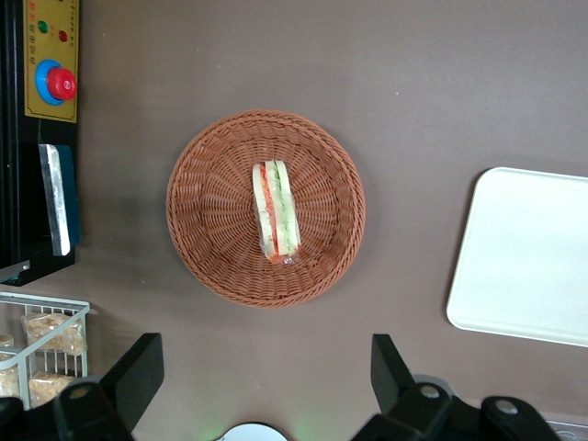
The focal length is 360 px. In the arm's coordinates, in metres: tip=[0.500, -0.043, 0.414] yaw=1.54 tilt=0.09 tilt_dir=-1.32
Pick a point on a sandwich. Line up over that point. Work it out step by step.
Sandwich: at (272, 193)
Where the gripper would land: (310, 210)
Gap right in the picture ≈ -0.049 m
Gap up in the picture ≈ 0.033 m
Picture right, in the arm's axes = (cos(yaw), sin(yaw)) = (cos(1.54), sin(1.54)) = (0.031, 1.000)
Picture up, in the arm's axes = (-sin(yaw), cos(yaw)) = (-1.000, 0.031)
Move = gap right * picture right + gap up * picture up = -0.049 * (0.031, 1.000) + 0.033 * (-1.000, 0.031) = (-0.035, -0.048) m
Goal = tip + move = (0.500, -0.043) + (-0.035, -0.048) = (0.465, -0.091) m
Length of the move = sqrt((-0.035)^2 + (-0.048)^2) = 0.059 m
Lined up before moving (within 0.02 m)? 0.059 >= 0.02, so no
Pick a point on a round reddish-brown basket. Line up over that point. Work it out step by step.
Round reddish-brown basket: at (211, 215)
Where the gripper would land: (310, 210)
Gap right in the picture ≈ -0.158 m
Gap up in the picture ≈ -0.009 m
Picture right, in the arm's axes = (cos(yaw), sin(yaw)) = (cos(1.54), sin(1.54)) = (0.031, 1.000)
Picture up, in the arm's axes = (-sin(yaw), cos(yaw)) = (-1.000, 0.031)
Move = gap right * picture right + gap up * picture up = -0.158 * (0.031, 1.000) + (-0.009) * (-1.000, 0.031) = (0.004, -0.158) m
Goal = tip + move = (0.500, -0.043) + (0.004, -0.158) = (0.504, -0.201) m
Length of the move = sqrt(0.004^2 + (-0.158)^2) = 0.158 m
Lined up before moving (within 0.02 m)? 0.158 >= 0.02, so no
